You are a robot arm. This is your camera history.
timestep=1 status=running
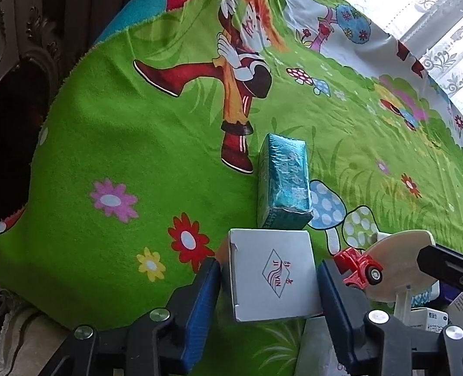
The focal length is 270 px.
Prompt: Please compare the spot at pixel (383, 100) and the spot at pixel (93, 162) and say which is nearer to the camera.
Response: The spot at pixel (93, 162).

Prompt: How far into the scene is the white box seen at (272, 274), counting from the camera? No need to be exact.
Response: 11 cm.

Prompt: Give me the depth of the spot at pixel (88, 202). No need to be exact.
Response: 12 cm.

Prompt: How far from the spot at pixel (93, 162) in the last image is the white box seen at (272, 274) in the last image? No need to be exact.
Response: 10 cm.

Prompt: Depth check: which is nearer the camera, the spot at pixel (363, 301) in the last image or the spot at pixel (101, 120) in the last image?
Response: The spot at pixel (363, 301) in the last image.

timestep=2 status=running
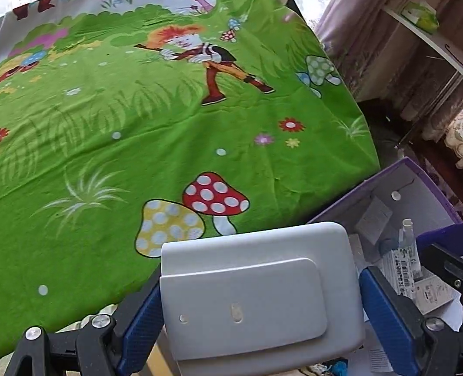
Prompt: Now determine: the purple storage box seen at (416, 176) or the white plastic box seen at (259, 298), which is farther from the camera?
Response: The purple storage box.

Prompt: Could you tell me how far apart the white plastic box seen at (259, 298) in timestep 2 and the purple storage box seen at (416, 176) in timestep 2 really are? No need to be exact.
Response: 37 cm.

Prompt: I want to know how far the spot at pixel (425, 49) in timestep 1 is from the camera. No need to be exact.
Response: 48 cm.

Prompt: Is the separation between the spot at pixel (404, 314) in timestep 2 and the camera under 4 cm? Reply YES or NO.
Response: NO.

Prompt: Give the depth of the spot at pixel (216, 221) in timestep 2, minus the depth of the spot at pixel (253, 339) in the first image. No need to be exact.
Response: 10 cm.

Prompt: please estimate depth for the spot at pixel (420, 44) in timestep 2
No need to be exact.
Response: 108 cm.

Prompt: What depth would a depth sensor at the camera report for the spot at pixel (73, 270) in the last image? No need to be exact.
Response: 20 cm.

